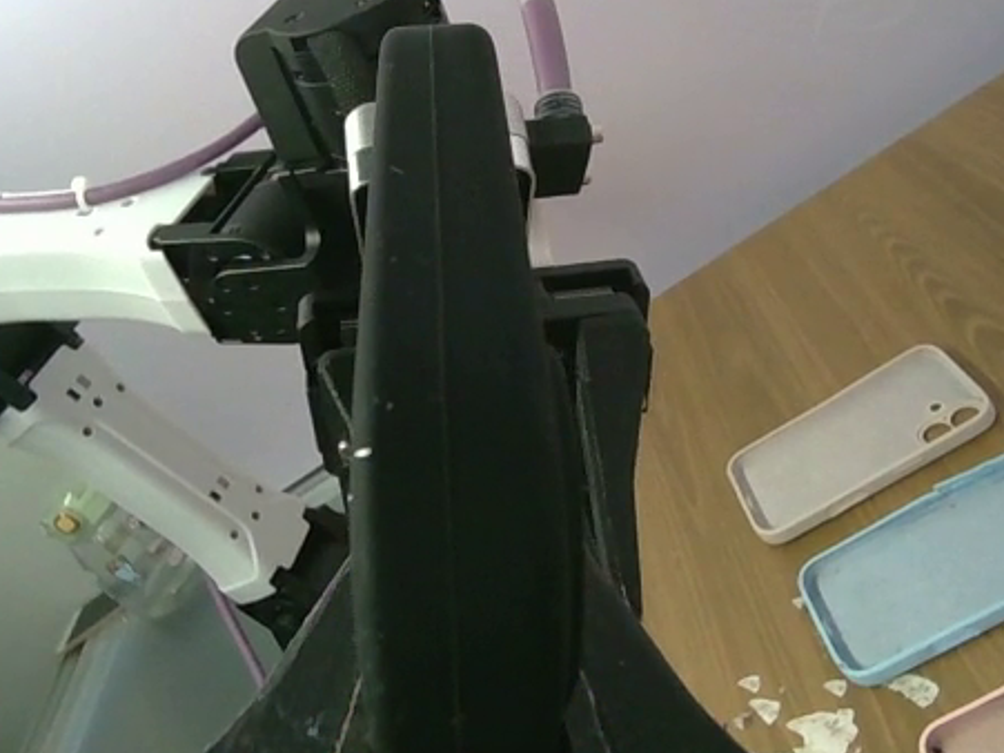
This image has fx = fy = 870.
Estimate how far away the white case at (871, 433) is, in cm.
50.9
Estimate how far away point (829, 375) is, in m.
0.58
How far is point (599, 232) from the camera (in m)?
0.82
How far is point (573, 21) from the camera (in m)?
0.72
